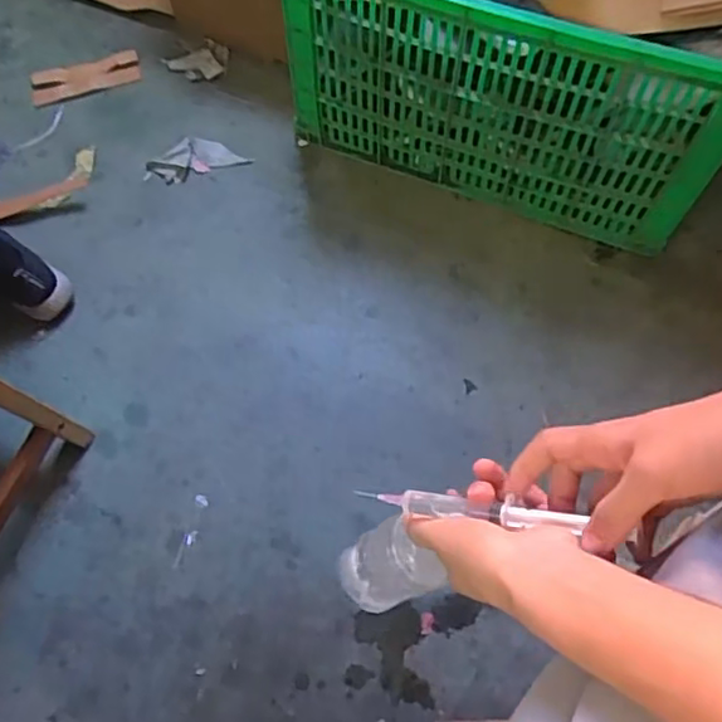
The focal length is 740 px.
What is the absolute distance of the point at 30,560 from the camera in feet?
3.305

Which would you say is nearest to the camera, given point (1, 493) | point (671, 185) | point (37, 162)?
point (1, 493)

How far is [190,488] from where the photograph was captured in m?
1.067

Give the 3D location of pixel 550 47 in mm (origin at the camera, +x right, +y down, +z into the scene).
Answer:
(233, -386, 913)

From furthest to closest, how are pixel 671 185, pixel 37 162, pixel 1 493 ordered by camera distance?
pixel 37 162 > pixel 671 185 > pixel 1 493

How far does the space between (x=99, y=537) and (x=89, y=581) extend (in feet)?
0.193

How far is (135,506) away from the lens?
3.435ft

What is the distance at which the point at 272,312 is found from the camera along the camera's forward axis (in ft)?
3.938

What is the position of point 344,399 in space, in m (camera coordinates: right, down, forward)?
(-0.026, 0.058, 1.120)

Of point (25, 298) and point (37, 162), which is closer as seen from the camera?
point (25, 298)

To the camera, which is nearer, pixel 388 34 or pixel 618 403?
pixel 388 34

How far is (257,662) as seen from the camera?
0.977m

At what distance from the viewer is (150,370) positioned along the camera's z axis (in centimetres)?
111.8

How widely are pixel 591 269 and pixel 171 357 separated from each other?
2.238 feet

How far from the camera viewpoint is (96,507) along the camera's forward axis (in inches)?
41.00

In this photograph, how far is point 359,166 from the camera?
4.245ft

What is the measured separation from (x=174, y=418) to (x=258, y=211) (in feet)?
1.277

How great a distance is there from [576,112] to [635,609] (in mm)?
804

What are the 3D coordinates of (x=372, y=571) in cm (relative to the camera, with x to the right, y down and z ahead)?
(1.0, 17.2, 60.8)

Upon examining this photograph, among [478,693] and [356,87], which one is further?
[356,87]

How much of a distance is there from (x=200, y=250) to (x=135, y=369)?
0.750ft

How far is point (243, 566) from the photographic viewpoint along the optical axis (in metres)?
1.023

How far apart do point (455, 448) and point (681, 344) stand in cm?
41.0
